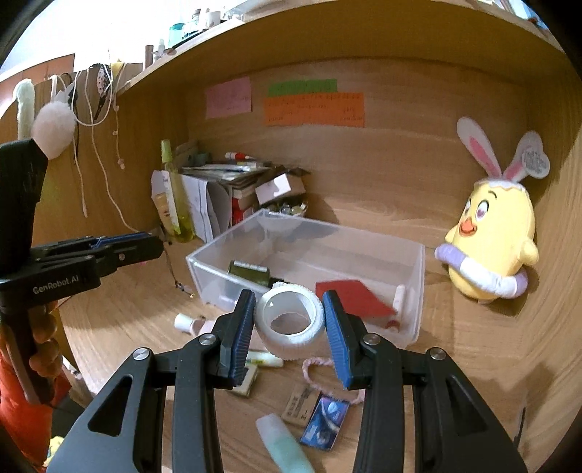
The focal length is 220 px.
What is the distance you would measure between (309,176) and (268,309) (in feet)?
1.199

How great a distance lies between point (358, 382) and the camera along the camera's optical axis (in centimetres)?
6.3

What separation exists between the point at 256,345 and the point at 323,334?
0.145m

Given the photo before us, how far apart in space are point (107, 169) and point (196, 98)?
11.49 inches

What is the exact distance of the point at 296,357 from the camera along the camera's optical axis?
111 mm

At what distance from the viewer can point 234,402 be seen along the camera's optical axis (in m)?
0.170

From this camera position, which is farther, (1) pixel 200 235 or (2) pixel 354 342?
(1) pixel 200 235

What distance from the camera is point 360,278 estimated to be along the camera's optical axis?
325 mm

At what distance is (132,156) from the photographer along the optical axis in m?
0.411

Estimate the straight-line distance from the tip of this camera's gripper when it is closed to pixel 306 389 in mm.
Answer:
110

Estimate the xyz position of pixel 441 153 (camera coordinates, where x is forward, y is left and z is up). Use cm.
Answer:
(29.3, -26.0, 14.9)

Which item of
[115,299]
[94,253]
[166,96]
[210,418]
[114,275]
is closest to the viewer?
[210,418]

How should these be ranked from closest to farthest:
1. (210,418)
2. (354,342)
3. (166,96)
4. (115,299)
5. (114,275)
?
(210,418) < (354,342) < (115,299) < (114,275) < (166,96)

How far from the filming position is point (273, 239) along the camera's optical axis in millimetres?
385

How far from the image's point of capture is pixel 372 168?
0.371 metres

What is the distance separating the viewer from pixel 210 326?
0.243m

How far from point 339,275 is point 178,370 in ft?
0.975

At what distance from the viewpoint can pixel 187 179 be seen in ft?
1.284

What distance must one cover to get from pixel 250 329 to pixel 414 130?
381 millimetres

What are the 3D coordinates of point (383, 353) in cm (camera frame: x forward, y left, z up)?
(6.8, -3.5, -4.0)

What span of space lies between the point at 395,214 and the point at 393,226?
0.081 ft

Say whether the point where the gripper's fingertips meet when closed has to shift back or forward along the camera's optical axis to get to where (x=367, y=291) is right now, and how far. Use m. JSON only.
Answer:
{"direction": "forward", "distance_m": 0.102}

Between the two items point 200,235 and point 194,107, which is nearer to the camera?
point 200,235

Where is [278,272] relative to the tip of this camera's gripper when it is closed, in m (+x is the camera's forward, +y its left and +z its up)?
(0.218, 0.015, -0.011)

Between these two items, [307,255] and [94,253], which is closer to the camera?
[94,253]

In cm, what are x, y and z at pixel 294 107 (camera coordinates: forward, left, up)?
(38.3, -1.5, 26.1)

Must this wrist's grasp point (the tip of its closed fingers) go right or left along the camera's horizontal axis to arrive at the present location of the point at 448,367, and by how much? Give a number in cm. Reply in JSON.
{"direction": "right", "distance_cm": 5.6}
